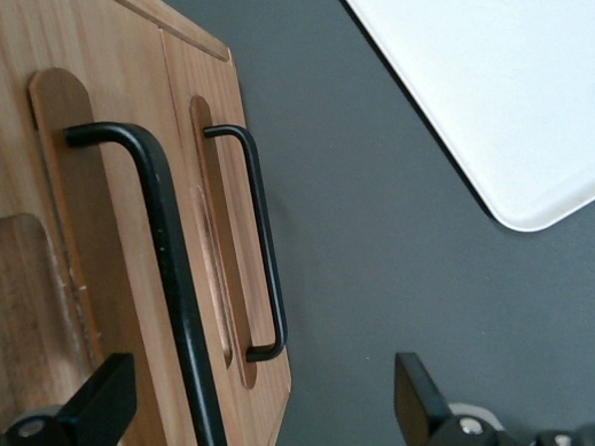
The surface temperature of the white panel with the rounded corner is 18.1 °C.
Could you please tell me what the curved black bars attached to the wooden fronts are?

Handles

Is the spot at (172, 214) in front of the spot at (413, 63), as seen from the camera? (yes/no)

Yes.

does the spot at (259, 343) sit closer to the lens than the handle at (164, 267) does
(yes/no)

No.

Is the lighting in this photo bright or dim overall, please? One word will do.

Dim

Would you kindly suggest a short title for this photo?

Wooden Fronts Beside a White Panel

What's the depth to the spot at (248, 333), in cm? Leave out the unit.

32.8

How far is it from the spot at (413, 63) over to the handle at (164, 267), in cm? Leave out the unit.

31.6

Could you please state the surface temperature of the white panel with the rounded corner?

The white panel's surface temperature is 18.1 °C.

